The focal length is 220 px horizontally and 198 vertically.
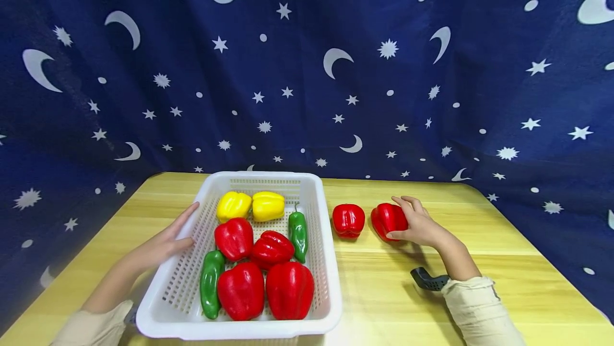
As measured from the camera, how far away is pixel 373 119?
531 millimetres

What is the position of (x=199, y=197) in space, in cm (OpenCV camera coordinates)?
(-21.0, 5.4, 45.3)

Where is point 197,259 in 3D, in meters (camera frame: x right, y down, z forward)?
(-0.191, 0.175, 0.403)

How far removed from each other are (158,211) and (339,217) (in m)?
0.444

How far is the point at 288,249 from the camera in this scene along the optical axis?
1.376 ft

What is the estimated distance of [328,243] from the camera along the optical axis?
381mm

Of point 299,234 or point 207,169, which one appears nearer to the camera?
point 299,234

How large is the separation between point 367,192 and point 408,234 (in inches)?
9.79

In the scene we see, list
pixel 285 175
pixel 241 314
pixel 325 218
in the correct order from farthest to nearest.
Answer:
pixel 285 175, pixel 325 218, pixel 241 314

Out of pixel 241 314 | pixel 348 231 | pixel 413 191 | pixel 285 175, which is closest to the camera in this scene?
pixel 241 314

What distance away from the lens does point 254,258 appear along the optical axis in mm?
398

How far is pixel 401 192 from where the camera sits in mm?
660

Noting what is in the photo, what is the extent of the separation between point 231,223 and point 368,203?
368 millimetres

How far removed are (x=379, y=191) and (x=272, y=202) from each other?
338 mm

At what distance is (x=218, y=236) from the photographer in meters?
0.427

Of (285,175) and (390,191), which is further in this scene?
(390,191)

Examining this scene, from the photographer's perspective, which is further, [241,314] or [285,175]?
[285,175]

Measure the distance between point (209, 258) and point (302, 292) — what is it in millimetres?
194

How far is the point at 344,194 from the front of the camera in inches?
25.83

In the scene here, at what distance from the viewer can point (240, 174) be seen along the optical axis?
534 millimetres

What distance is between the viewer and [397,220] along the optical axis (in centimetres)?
48.5

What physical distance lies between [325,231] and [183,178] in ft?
1.628

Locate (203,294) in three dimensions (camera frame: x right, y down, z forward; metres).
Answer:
(-0.164, 0.222, 0.367)
